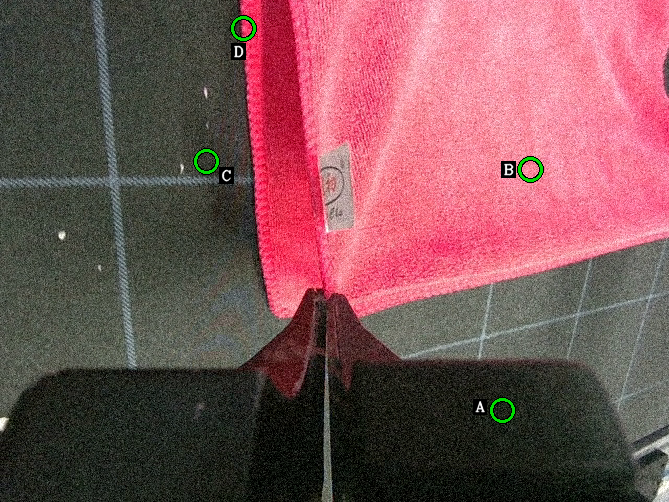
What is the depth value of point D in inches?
6.4
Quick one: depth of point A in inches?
1.3
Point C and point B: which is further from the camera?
point B
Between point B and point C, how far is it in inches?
6.8
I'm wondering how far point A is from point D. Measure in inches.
6.8
